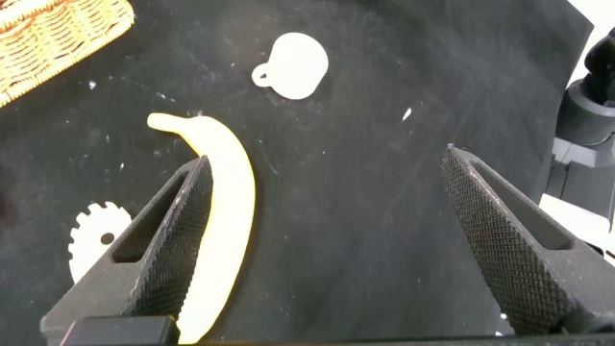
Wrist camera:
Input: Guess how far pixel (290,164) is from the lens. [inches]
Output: About 11.6 inches from the camera.
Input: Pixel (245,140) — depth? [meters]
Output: It's roughly 0.290 meters from the lens.
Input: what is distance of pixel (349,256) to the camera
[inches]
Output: Close to 11.1 inches.
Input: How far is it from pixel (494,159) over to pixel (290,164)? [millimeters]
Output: That's roughly 266 millimeters.
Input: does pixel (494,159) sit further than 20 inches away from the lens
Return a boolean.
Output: false
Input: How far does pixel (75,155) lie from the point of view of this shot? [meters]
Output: It's about 0.242 meters away.
